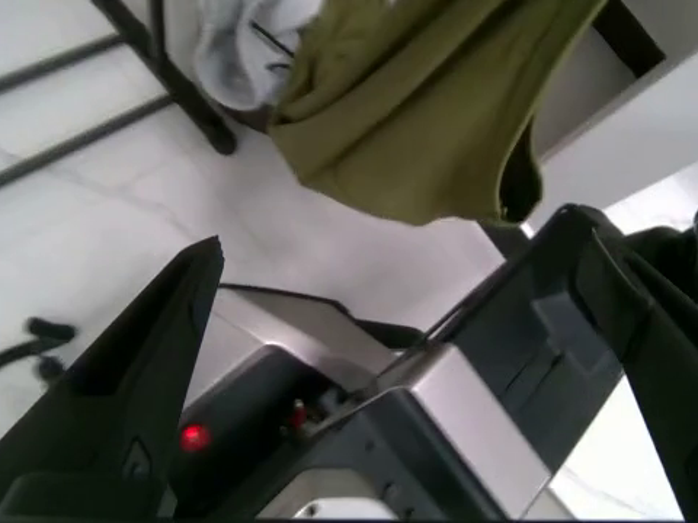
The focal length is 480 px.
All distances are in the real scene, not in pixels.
How far are the spot at pixel column 653, row 150 and the spot at pixel column 407, row 374 from each other?
=> 59.6 centimeters
how far is the spot at pixel column 367, row 307 from the spot at pixel column 188, row 186 in real life
=> 38.3 centimeters
Give the depth of the spot at pixel column 407, row 374 relative to the camera.
=> 33.3 centimeters
Find the depth of the spot at pixel column 653, row 150.
=> 68.4 centimeters
From the camera, how far is the spot at pixel column 570, row 195?
=> 83.8 centimeters
Between the spot at pixel column 547, row 315 and the spot at pixel column 182, row 127, how much farther out is the latter?
=> 46.3 centimeters
